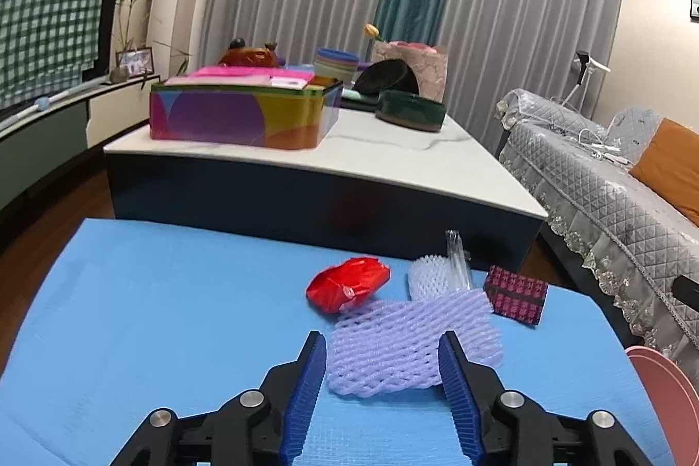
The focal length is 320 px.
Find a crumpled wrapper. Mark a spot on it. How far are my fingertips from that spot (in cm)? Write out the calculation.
Where the fingertips would meet: pixel (383, 342), depth ~ 13.1 cm
Crumpled wrapper: pixel (348, 284), depth ~ 27.3 cm
Ahead = object depth - fingertip depth = 27.3 - 13.1 = 14.2 cm
Right of the fingertips ~ -3.1 cm
Down from the fingertips ~ -1.3 cm
Distance = sqrt(ahead**2 + right**2 + down**2) = sqrt(14.2**2 + (-3.1)**2 + (-1.3)**2) = 14.6 cm
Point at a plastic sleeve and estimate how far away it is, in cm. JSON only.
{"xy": [459, 258], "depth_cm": 34.2}
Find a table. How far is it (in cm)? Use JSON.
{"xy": [152, 336], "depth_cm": 21.5}
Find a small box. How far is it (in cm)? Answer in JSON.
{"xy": [517, 294], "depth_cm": 33.9}
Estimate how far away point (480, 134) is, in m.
2.056
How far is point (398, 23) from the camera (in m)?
1.573
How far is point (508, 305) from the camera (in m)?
0.338
